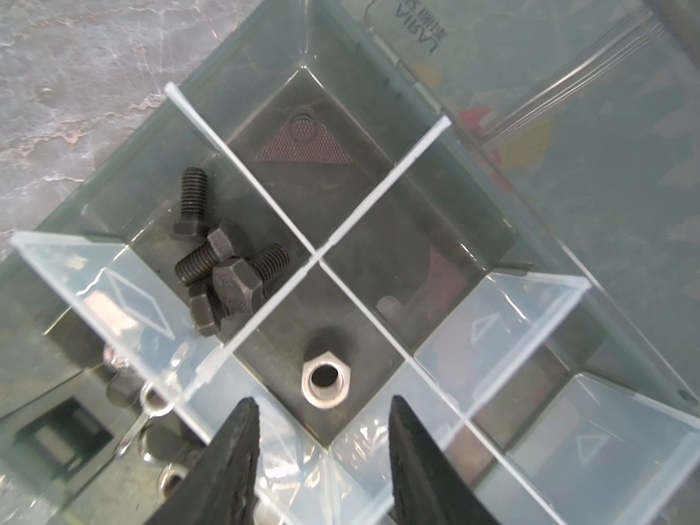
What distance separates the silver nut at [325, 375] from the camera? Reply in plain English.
The depth of the silver nut at [325, 375] is 15.1 cm.
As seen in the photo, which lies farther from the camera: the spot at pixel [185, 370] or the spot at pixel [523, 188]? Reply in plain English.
Of the spot at pixel [185, 370] and the spot at pixel [523, 188], the one with the larger depth is the spot at pixel [523, 188].
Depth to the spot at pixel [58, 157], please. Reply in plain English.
Seen from the camera, the spot at pixel [58, 157] lies at a depth of 13.4 cm.
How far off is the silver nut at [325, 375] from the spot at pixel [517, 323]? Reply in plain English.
From the spot at pixel [517, 323] to the silver nut at [325, 375] it is 8.9 cm.
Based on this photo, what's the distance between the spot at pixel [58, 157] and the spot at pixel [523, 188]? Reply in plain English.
The distance from the spot at pixel [58, 157] to the spot at pixel [523, 188] is 24.4 cm.
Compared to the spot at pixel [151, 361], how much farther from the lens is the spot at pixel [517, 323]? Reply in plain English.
Along the viewing axis, the spot at pixel [517, 323] lies beyond the spot at pixel [151, 361] by 2.8 cm.
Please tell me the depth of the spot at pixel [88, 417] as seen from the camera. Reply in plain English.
The range from the camera to the spot at pixel [88, 417] is 12.3 cm.
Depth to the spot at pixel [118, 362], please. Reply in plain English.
The range from the camera to the spot at pixel [118, 362] is 12.2 cm.
